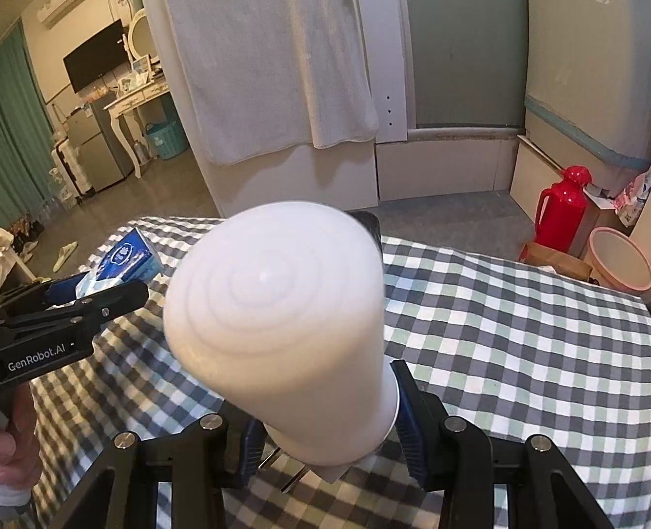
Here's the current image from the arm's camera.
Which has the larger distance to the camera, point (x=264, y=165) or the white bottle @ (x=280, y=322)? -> point (x=264, y=165)
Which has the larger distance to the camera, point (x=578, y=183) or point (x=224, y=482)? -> point (x=578, y=183)
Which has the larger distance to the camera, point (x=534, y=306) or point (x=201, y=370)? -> point (x=534, y=306)
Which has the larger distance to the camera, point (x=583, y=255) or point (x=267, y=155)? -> point (x=267, y=155)
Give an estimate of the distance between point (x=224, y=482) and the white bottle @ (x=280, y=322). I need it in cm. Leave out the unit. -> 5.2
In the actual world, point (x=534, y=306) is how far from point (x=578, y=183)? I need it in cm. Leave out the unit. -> 69.7
